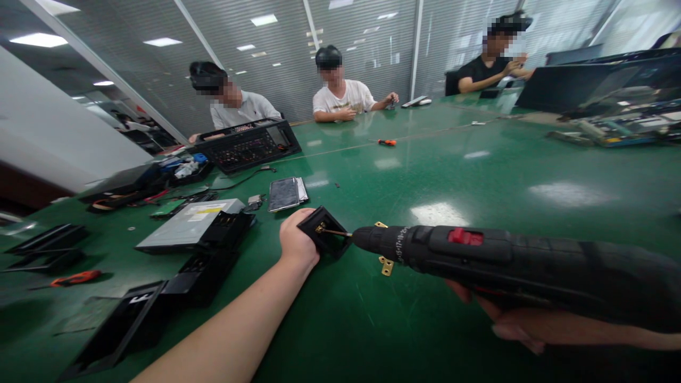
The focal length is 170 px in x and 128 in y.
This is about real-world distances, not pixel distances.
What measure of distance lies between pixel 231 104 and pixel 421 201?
148.5 cm

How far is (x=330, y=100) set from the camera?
138.7 centimetres

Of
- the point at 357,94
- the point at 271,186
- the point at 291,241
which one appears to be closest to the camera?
the point at 291,241

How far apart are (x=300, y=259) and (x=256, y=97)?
1.694 meters

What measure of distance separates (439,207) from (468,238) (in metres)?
0.258

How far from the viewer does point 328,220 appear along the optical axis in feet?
0.910

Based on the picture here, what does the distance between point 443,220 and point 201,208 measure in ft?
1.866

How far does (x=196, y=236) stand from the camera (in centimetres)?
34.0

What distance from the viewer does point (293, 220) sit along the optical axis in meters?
0.245

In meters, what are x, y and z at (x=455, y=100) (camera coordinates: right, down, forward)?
(0.972, -1.109, 1.433)

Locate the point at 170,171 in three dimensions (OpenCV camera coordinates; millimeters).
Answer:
(-797, -157, 765)

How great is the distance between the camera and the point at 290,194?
1.440ft

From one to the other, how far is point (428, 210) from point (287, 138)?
28.42 inches

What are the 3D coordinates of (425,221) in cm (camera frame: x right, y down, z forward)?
(15.5, 6.2, 31.3)

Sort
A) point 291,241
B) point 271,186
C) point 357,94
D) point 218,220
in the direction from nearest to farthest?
point 291,241 < point 218,220 < point 271,186 < point 357,94

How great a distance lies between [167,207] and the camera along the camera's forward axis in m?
0.520

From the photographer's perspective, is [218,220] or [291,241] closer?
[291,241]

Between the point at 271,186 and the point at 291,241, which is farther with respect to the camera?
the point at 271,186

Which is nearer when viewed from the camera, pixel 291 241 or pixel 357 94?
pixel 291 241

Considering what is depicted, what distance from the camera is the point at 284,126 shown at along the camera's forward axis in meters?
0.687

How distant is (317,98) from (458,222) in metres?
1.576

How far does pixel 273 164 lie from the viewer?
71.3 cm

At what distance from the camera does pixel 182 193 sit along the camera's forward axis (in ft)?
2.028
